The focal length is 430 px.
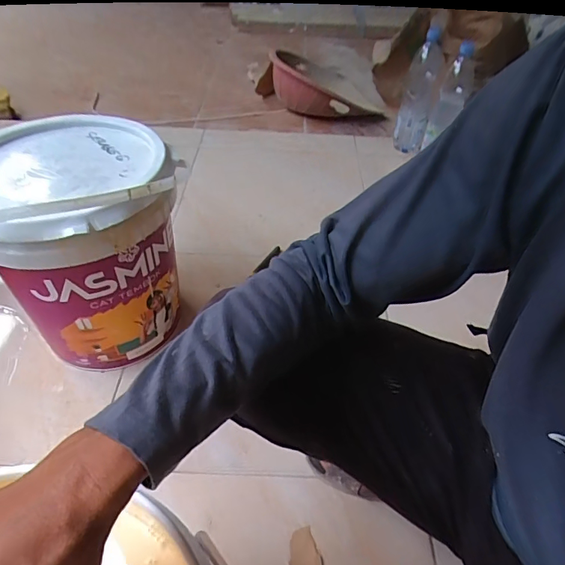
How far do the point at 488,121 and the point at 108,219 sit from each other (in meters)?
0.445

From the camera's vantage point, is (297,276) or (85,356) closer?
(297,276)

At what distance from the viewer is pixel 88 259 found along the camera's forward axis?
0.561m

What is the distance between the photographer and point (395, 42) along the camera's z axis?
1.542 metres

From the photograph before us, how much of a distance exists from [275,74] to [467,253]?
4.733ft

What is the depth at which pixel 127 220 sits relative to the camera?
559mm

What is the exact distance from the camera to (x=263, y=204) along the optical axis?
1.245 meters

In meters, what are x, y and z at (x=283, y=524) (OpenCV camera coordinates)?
(0.001, 0.337, 0.601)

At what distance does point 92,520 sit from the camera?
0.209m

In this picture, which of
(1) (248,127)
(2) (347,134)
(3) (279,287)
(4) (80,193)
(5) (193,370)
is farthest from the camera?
(1) (248,127)

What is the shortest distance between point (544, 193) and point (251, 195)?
41.30 inches

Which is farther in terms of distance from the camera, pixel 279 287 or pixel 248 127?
pixel 248 127

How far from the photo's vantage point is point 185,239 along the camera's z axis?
1021mm

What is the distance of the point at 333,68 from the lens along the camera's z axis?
186.8 cm

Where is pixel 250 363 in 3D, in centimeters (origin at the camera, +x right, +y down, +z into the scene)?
(-2.1, 5.4, 28.8)

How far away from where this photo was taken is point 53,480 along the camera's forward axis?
0.218 meters

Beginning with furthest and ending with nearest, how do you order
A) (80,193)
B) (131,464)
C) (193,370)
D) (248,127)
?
(248,127)
(80,193)
(193,370)
(131,464)

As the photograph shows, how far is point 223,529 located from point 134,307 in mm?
349

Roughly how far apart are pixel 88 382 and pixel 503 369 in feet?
2.227

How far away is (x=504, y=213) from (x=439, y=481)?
29.4 cm

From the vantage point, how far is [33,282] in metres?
0.601

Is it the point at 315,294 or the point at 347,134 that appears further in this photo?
the point at 347,134

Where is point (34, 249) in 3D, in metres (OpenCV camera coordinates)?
(-0.306, -0.040, 0.532)
